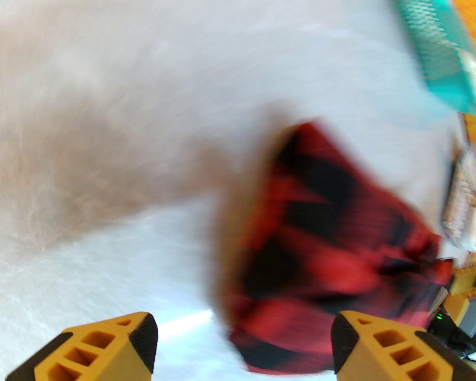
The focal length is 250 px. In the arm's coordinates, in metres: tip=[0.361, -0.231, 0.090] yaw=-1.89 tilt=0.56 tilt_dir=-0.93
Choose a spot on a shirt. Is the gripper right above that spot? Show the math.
Shirt: at (328, 238)
Going straight down, the gripper lands at: (187, 262)
Gap right in the image: about 0.073 m
Gap up in the image: about 0.020 m
Image right, in the arm's axes = (cos(yaw), sin(yaw)) = (cos(-1.89), sin(-1.89)) = (-0.314, -0.949)
Image up, in the arm's axes = (-sin(yaw), cos(yaw)) = (0.949, -0.314)
Move = gap right * image right + gap up * image up = 0.073 * (-0.314, -0.949) + 0.020 * (0.949, -0.314) = (-0.004, -0.076) m
New position = tip + move = (0.361, -0.231) + (-0.004, -0.076) = (0.357, -0.307) m
Distance to move = sqrt((-0.004)^2 + (-0.076)^2) = 0.076 m
Lined up (within 0.02 m)? 0.076 >= 0.02, so no
